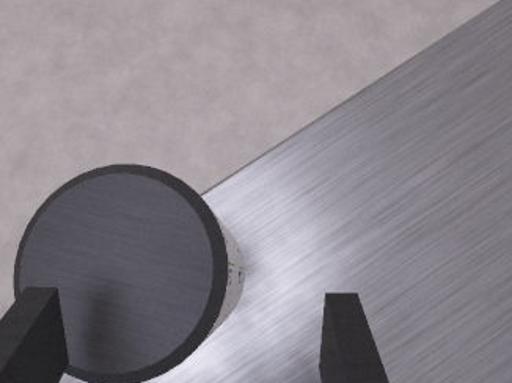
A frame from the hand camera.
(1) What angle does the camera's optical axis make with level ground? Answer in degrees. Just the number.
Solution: 80
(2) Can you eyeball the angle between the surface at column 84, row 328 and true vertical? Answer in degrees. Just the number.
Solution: 90
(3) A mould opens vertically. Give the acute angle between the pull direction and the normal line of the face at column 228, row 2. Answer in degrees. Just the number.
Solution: 0
